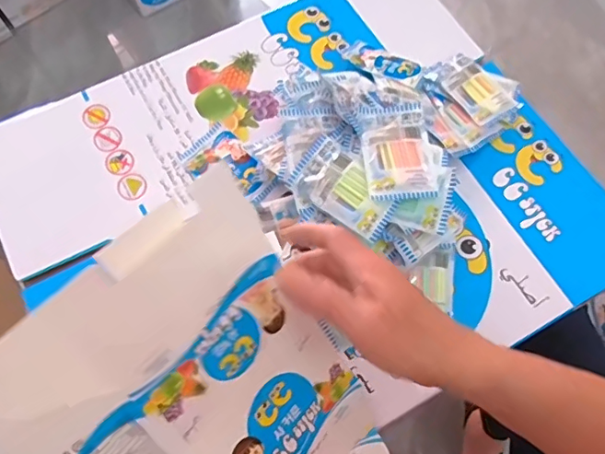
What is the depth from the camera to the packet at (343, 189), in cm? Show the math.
Edges: (316, 137), (367, 242)
True size across the line of sight: about 11.2 cm
Size in pixels = sqrt((367 - 316)^2 + (242 - 137)^2) = 117 px
Focal length: about 510 px
Depth = focal length * true size / size in pixels = 510 * 11.2 / 117 = 48.8 cm
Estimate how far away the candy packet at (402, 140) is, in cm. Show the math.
Edges: (380, 92), (404, 200)
True size across the line of sight: about 10.8 cm
Size in pixels = sqrt((404 - 380)^2 + (200 - 92)^2) = 111 px
Depth = focal length * true size / size in pixels = 510 * 10.8 / 111 = 49.6 cm
